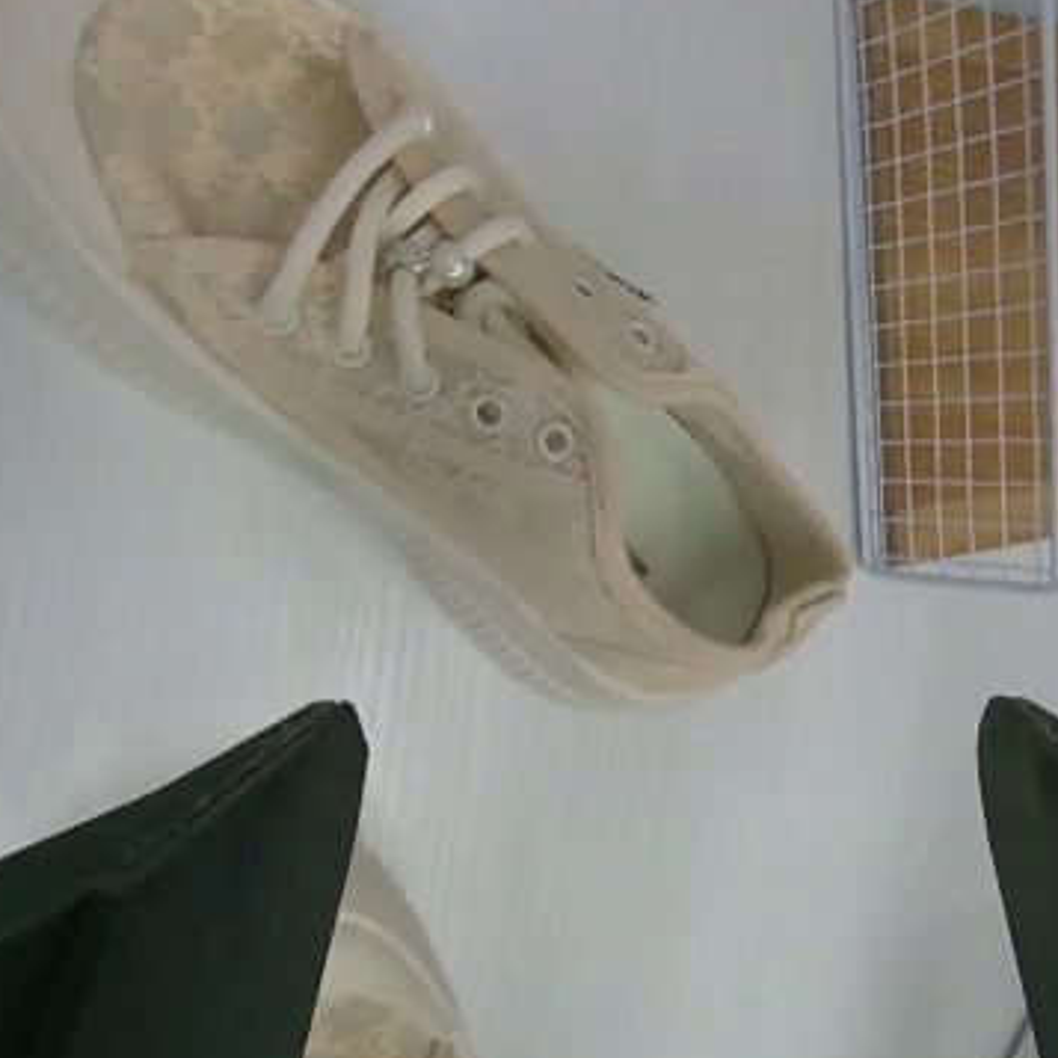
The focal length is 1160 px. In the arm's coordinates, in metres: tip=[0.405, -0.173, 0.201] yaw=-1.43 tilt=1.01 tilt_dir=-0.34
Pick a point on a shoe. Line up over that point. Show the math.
Shoe: pixel (164, 122)
Where the gripper would land: (261, 650)
Offset right in the image ≈ -0.034 m
Offset up in the image ≈ 0.109 m
Image right, in the arm's axes = (cos(yaw), sin(yaw)) = (cos(-1.43), sin(-1.43)) = (0.140, -0.990)
Image up, in the arm's axes = (-sin(yaw), cos(yaw)) = (0.990, 0.140)
Move = offset right × image right + offset up × image up = -0.034 × (0.140, -0.990) + 0.109 × (0.990, 0.140) = (0.103, 0.049) m
Target = tip + move = (0.405, -0.173) + (0.103, 0.049) = (0.508, -0.124) m
Length of the move = √(0.103² + 0.049²) = 0.114 m
Lined up already (within 0.02 m)? 0.114 ≥ 0.02, so no
